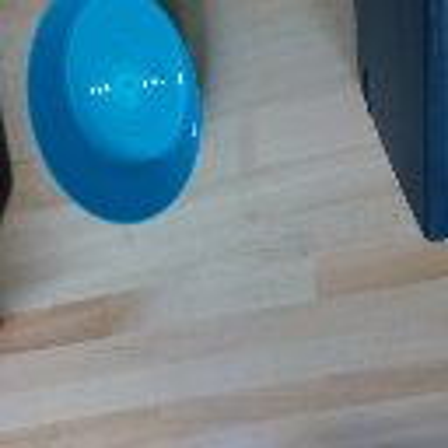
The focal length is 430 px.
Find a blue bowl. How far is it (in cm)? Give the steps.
Location: (113, 106)
Endpoints: (29, 112), (201, 112)
Span in the image = 201 - 29 = 172 px
Physical span: about 12.4 cm
Distance = focal length * physical span / span in the image = 430 * 12.4 / 172 = 31.0 cm
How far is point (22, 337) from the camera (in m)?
0.415
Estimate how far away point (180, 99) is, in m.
0.336
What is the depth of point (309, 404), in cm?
44.2
